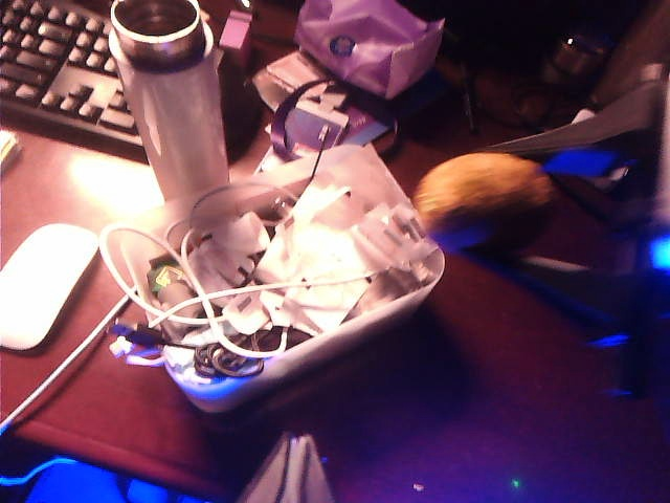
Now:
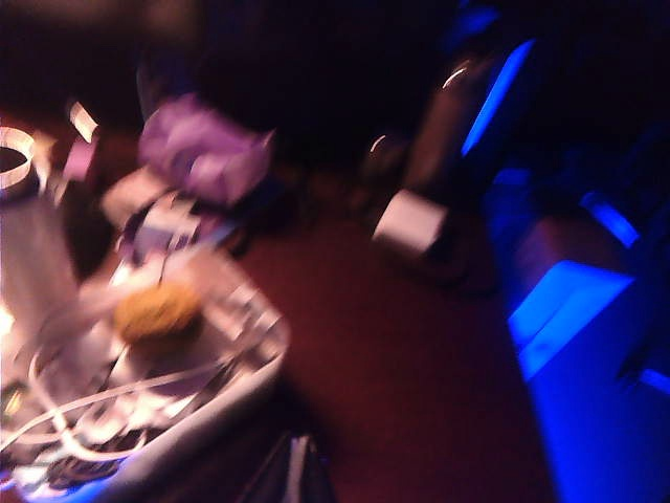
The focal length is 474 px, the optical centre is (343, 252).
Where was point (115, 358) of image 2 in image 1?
[263, 250]
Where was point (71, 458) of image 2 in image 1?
[217, 346]
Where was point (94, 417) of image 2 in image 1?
[239, 307]
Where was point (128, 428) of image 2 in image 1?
[271, 323]
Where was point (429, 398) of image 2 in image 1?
[590, 356]
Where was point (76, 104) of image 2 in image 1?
out of view
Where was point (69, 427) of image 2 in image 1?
[216, 313]
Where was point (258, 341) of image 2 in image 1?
[411, 260]
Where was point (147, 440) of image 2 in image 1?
[289, 342]
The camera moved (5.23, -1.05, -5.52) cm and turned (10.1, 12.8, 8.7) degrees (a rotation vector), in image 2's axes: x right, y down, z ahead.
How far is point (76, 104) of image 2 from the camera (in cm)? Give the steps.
Match in image 1: out of view, so can't triangulate
Depth ≈ 67.6 cm
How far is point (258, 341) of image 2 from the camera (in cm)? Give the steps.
Match in image 1: (411, 260)
Lens distortion: small
With the camera's turn undone = (411, 260) rotated by (-10.1, -12.8, -8.7) degrees = (312, 342)
Parallax in x = 312 − 258 = 54 px
Pixels from centre = 312 − 343 = -31 px
Depth = (focal length × move right − pixels from centre × move ahead) ÷ parallax = (474 × 5.23 − (-31) × (-5.52)) ÷ 54 = (2479.02 − 171.12) ÷ 54 = 2307.9 ÷ 54 = 42.7 cm
